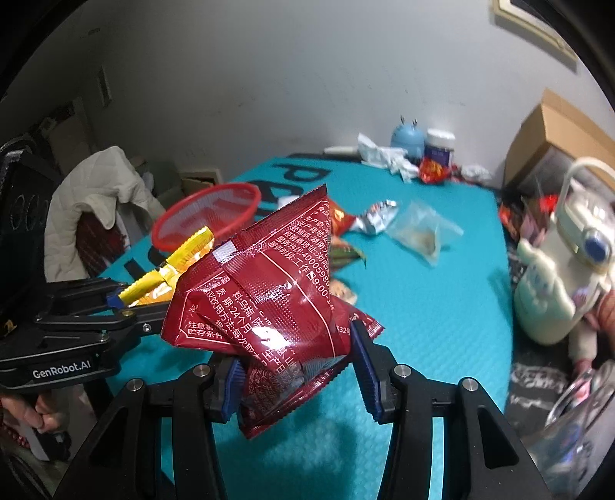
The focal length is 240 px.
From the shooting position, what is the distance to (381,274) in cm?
26.3

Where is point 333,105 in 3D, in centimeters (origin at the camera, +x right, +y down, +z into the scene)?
(8.1, -42.6, 53.8)

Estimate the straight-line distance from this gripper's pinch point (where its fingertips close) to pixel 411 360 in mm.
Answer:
117

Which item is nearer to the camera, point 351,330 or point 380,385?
point 380,385

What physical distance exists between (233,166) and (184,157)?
39.4cm

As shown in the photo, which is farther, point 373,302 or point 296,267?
point 373,302

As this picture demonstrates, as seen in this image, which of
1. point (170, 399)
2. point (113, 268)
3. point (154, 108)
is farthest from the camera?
point (154, 108)

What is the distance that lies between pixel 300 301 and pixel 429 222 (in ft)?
0.81

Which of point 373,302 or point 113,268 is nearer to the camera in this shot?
point 373,302

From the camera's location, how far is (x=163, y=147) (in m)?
1.09

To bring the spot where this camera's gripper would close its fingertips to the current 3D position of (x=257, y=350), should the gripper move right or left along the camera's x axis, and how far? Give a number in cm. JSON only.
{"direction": "left", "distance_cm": 1.7}

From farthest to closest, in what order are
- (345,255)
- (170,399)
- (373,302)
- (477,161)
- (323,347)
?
(477,161) → (373,302) → (345,255) → (323,347) → (170,399)

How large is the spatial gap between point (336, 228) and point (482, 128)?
45.6 centimetres

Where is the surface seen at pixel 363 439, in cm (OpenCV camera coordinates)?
(4.5, 13.3, 13.8)

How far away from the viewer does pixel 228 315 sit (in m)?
0.08

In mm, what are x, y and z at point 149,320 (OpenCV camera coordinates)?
(-83, 31, 106)

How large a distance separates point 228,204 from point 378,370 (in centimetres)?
38.7

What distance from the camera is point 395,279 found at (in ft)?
0.83

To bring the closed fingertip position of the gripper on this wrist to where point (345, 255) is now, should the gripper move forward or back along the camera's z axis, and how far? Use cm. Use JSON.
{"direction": "forward", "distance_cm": 8.5}

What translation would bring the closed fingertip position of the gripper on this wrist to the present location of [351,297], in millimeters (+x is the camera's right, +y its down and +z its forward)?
(48, -2, 103)

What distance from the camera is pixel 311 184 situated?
471mm

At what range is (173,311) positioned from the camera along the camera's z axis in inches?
2.95

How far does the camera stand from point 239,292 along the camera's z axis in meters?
0.08

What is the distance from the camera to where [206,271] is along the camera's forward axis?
0.08 metres

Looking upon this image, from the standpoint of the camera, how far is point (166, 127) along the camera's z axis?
0.97 metres

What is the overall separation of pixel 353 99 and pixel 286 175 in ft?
0.92

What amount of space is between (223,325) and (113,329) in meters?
0.07
